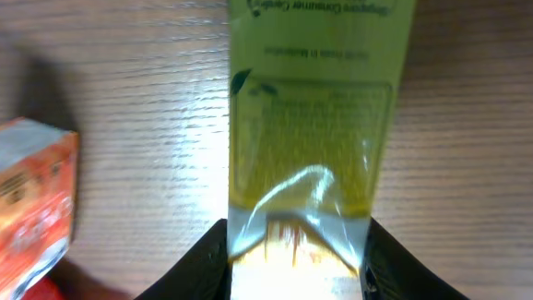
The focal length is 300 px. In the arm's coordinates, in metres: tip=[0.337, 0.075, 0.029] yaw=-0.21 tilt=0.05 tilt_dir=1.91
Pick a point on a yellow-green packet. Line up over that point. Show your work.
Yellow-green packet: at (309, 106)
Spot straight below the gripper: (287, 242)
Error right in the picture: about 0.005 m
Error up in the picture: about 0.050 m
Picture right, in the arm's axes = (cos(yaw), sin(yaw)) = (cos(-0.21), sin(-0.21)) = (0.978, -0.208)
Picture up, in the arm's axes = (-sin(yaw), cos(yaw)) = (0.208, 0.978)
Move = error right * picture right + error up * picture up = 0.005 * (0.978, -0.208) + 0.050 * (0.208, 0.978) = (0.015, 0.048) m
New position = tip + move = (0.337, 0.075) + (0.015, 0.048) = (0.352, 0.123) m
Distance to move = sqrt(0.015^2 + 0.048^2) = 0.050 m
Lined up already (within 0.02 m)? 0.050 >= 0.02, so no
